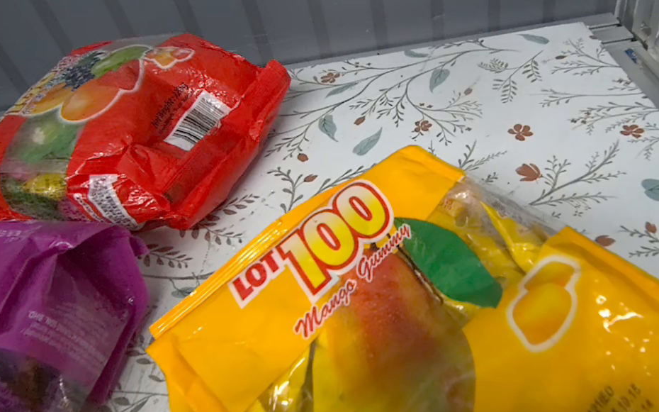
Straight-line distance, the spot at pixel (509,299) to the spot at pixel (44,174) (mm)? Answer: 268
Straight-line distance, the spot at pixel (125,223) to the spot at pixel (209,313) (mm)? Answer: 136
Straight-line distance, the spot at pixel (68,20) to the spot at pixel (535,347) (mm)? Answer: 482
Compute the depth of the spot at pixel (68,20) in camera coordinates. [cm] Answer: 47.3
